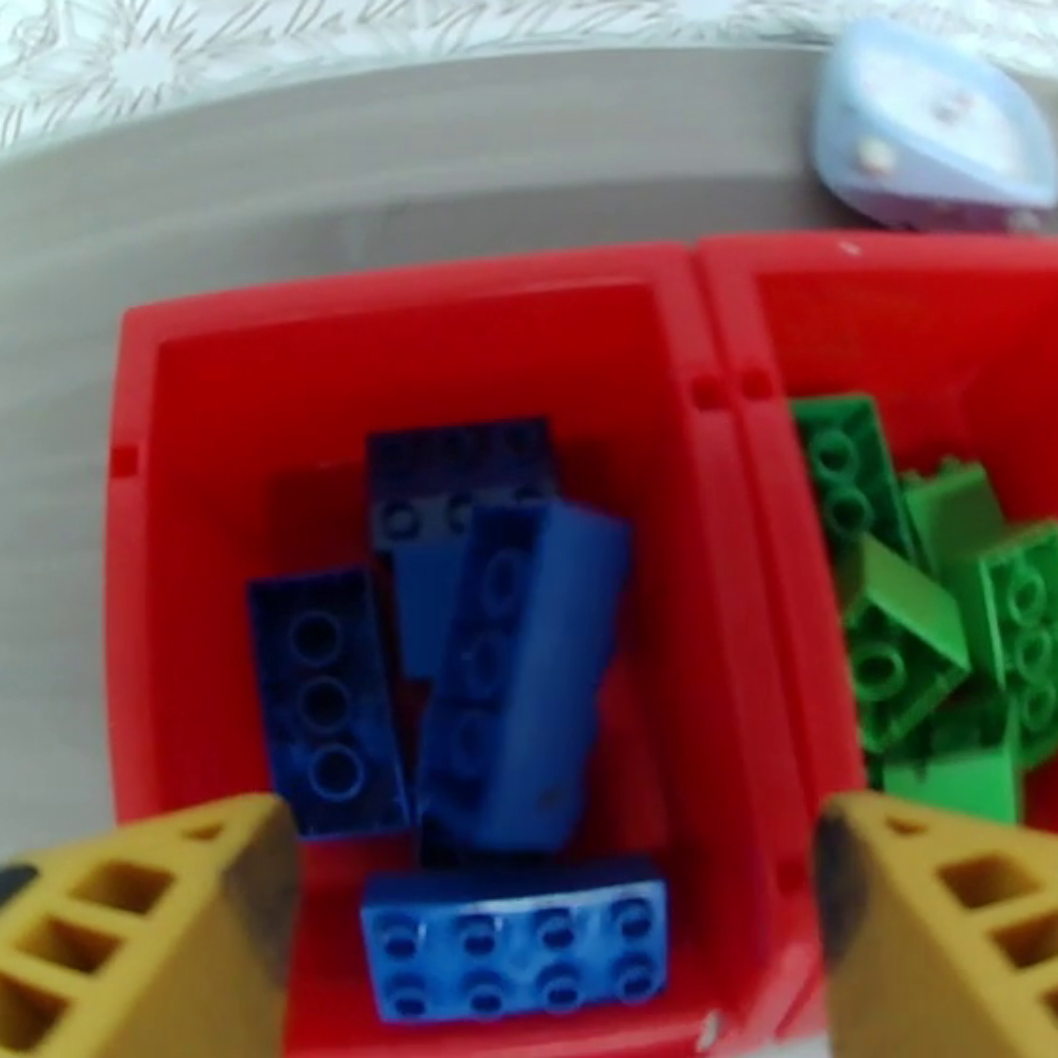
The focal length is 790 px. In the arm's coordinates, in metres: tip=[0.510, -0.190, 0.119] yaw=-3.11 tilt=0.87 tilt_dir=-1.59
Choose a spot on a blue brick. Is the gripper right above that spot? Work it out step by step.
Blue brick: pixel (561, 938)
Spot straight below the gripper: (529, 821)
Offset right in the image ≈ 0.006 m
Offset up in the image ≈ -0.026 m
Image right, in the arm's axes = (cos(yaw), sin(yaw)) = (cos(-3.11), sin(-3.11)) = (-1.000, -0.032)
Image up, in the arm's axes = (-sin(yaw), cos(yaw)) = (0.032, -1.000)
Move = offset right * image right + offset up * image up = 0.006 * (-1.000, -0.032) + (-0.026) * (0.032, -1.000) = (-0.007, 0.026) m
Target = tip + move = (0.510, -0.190) + (-0.007, 0.026) = (0.503, -0.164) m
Distance to move = sqrt((-0.007)^2 + 0.026^2) = 0.027 m
Lined up (within 0.02 m)? 0.027 >= 0.02, so no
